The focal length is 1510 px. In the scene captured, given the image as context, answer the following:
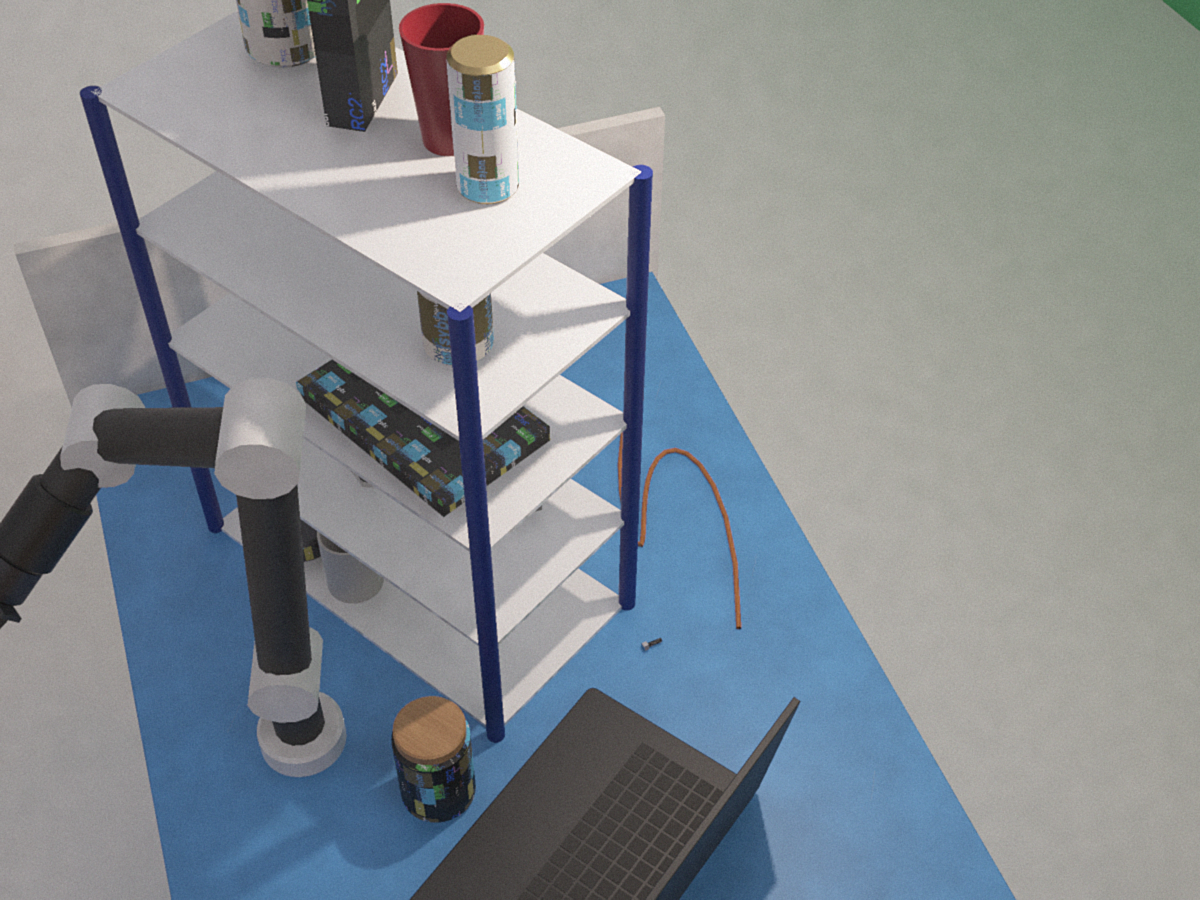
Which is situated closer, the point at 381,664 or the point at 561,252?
the point at 381,664

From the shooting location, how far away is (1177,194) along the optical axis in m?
3.515

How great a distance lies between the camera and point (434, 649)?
5.621 ft

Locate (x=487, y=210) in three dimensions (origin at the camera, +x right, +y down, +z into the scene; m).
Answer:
(-0.094, -0.200, 1.263)

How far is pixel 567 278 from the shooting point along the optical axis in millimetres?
1439

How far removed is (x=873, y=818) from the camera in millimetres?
1582

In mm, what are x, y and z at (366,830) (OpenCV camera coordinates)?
(-242, 394, 1569)

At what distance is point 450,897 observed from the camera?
150.8cm

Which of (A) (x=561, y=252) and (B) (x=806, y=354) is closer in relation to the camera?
(A) (x=561, y=252)

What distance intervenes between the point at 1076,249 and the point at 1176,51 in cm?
88.9

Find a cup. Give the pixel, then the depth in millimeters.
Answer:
(433, 65), 1232 millimeters

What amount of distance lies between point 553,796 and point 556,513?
0.300m

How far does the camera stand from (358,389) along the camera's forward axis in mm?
1523

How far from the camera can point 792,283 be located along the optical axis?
3.300m

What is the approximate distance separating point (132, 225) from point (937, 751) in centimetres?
163.0

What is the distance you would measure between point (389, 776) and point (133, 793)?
102.8 cm

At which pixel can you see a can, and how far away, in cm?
(484, 118), 119.9 cm

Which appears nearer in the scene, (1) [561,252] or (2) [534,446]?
(2) [534,446]

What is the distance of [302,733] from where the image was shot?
1580 millimetres
